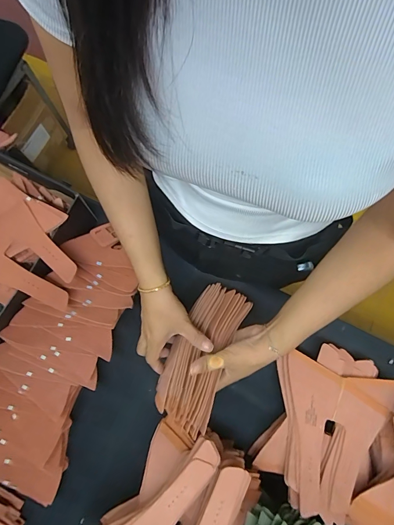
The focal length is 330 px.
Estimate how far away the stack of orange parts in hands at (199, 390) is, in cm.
49.7
